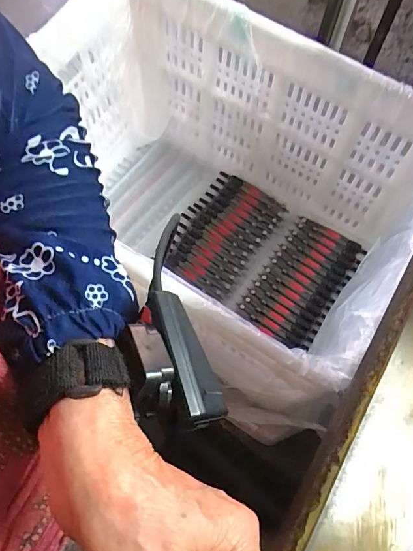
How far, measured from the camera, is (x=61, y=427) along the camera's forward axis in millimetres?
148

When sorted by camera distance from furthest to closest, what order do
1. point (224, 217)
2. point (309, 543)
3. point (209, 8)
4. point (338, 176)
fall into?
point (224, 217)
point (338, 176)
point (209, 8)
point (309, 543)

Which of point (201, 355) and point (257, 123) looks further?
point (257, 123)

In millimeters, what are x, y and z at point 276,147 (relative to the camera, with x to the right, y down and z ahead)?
(98, -167, 631)

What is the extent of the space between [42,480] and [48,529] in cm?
5.0

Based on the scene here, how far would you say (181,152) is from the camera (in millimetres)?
723

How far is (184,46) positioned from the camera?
1.955ft

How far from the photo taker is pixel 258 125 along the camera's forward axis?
622mm

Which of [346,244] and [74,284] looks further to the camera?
[346,244]

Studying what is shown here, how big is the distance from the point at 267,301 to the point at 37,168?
443 mm

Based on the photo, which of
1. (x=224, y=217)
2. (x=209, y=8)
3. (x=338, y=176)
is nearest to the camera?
(x=209, y=8)

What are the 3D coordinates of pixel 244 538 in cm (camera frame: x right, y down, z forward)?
(1.7, 11.3, 15.0)

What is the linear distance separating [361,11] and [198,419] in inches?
56.48

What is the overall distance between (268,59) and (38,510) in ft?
1.770

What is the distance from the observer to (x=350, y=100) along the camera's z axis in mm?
517

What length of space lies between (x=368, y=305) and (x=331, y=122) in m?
0.269

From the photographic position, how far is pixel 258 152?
26.16 inches

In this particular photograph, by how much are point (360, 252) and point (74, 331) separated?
1.871 feet

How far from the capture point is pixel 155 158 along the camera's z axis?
732 mm

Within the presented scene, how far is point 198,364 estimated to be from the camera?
0.192 m

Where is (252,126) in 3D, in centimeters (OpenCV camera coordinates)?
(6.3, -19.5, 63.1)

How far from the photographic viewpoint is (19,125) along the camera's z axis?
229 mm
